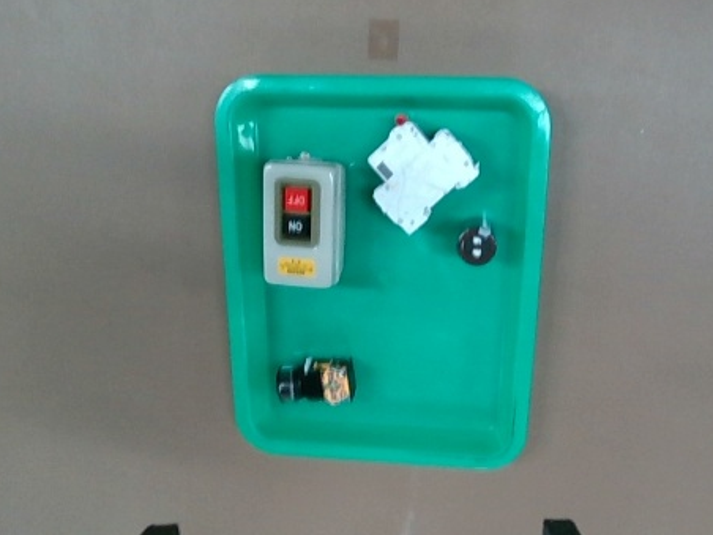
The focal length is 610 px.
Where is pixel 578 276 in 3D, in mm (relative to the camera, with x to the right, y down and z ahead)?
(186, 8, 501)

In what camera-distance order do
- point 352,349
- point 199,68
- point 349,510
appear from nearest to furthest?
point 199,68, point 352,349, point 349,510

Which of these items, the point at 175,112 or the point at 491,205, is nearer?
the point at 491,205

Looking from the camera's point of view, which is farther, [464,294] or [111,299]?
[111,299]

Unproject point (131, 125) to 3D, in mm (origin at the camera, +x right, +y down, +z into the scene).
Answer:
(-191, -120, 544)

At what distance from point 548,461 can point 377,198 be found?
29.1 cm

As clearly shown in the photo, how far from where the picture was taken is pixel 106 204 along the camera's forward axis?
56.6 centimetres

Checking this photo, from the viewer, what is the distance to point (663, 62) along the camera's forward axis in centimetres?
45.1

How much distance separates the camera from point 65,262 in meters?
0.59

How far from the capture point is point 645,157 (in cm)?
46.8

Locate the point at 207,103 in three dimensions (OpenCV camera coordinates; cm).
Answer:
(-12.3, -13.6, 52.6)

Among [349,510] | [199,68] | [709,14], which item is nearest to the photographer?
[709,14]

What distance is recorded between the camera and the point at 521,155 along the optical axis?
475 mm

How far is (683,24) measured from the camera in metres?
0.44

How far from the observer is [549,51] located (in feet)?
1.52

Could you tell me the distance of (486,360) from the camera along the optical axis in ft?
1.75

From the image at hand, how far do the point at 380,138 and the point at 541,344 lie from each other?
0.22 m

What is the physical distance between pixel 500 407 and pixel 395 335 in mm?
116

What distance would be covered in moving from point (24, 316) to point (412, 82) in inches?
17.01

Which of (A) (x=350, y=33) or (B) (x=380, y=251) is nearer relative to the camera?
(A) (x=350, y=33)

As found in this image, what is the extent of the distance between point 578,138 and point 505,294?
0.14 m

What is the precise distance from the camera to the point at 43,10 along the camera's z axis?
1.751 ft

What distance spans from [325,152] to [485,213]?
0.464ft
